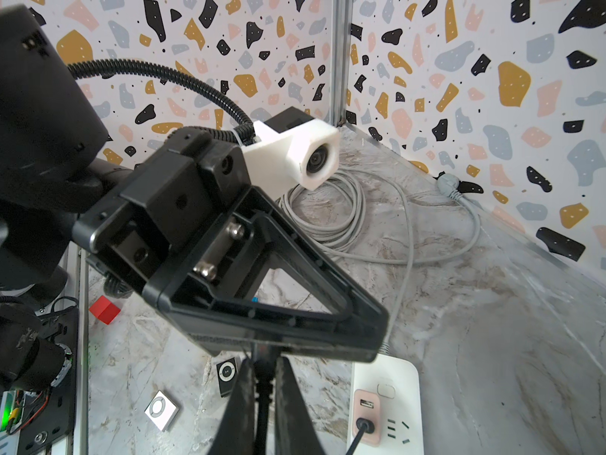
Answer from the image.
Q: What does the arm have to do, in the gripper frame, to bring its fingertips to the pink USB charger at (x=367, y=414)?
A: right 10.0 centimeters; down 18.0 centimeters; forward 8.6 centimeters
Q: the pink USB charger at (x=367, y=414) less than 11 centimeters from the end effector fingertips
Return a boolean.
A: false
